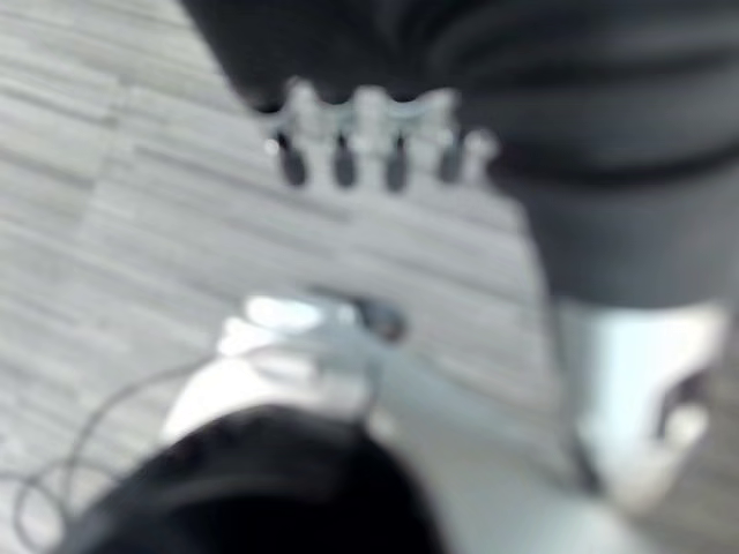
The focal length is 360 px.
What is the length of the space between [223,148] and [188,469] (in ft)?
1.907

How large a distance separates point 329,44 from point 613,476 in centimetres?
21.4

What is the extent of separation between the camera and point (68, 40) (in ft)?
1.994

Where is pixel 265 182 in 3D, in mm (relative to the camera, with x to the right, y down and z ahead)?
(-180, -184, 580)

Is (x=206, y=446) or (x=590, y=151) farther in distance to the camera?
(x=206, y=446)

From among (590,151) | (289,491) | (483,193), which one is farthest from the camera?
(483,193)

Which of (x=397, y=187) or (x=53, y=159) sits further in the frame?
(x=53, y=159)

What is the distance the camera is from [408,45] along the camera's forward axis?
102 mm

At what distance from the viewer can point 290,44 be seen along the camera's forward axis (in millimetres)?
110

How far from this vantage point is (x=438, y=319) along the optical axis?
0.558 metres

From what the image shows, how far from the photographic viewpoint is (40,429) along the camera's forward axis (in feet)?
2.028

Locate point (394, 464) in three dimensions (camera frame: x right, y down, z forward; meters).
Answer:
(0.007, 0.072, 0.155)

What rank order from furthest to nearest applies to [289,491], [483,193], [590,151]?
[483,193] → [289,491] → [590,151]

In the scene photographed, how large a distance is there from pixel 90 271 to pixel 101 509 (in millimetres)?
640

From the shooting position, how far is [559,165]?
9.9cm

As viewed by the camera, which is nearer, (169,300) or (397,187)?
(397,187)

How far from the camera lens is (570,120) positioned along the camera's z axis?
8.8 cm

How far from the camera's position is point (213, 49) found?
113mm

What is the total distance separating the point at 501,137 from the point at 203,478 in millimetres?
145

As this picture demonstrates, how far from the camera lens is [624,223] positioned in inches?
3.95

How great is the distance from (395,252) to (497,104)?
466 millimetres

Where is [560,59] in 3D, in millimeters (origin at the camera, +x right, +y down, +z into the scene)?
(40, -52, 79)

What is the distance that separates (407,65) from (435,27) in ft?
0.067
